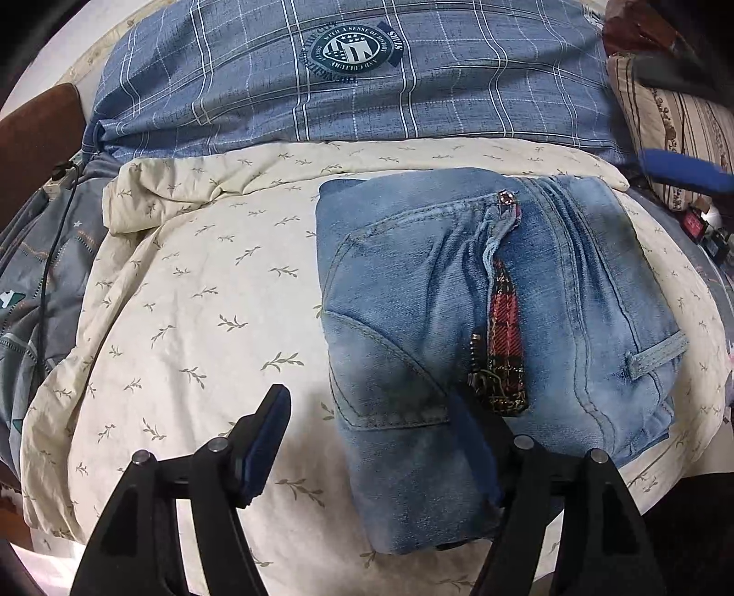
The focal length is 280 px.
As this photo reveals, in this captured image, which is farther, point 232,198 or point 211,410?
point 232,198

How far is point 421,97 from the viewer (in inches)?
12.82

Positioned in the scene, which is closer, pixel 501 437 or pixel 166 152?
pixel 501 437

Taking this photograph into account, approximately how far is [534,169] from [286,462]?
0.41 metres

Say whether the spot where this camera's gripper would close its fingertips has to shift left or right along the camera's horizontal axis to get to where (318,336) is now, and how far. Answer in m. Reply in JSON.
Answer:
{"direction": "left", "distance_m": 0.030}

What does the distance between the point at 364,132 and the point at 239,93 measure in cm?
20.0

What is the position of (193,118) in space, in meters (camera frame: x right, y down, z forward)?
(-0.259, -0.296, 0.287)

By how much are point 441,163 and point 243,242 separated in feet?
0.81

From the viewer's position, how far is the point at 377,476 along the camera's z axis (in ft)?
0.37

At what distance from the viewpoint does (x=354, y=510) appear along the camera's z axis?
11.8cm

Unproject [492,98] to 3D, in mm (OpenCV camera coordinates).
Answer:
(204, -349, 320)

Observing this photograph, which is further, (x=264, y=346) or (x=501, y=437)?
(x=264, y=346)

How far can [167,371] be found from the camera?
0.17 meters

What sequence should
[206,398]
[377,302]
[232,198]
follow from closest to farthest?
[377,302] < [206,398] < [232,198]

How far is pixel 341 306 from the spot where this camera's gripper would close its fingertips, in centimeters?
4.1

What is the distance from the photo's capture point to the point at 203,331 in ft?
0.61

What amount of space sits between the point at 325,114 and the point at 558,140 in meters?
0.39

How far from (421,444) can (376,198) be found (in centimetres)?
14.5

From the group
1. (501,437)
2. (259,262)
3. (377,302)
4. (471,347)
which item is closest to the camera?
(501,437)

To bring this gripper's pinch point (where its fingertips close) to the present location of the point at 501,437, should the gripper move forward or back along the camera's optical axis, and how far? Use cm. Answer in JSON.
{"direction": "back", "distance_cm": 4.9}

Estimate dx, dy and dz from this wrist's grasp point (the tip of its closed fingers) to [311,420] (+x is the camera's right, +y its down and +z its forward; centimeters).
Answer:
(-2.9, 2.3, 1.5)

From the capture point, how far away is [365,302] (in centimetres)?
13.7

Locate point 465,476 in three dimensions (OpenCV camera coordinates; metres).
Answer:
(0.043, 0.070, 0.102)

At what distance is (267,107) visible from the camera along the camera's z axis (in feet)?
1.04

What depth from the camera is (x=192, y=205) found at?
0.31 m

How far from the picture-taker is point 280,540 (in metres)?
0.11

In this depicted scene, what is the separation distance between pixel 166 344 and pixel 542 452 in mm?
242
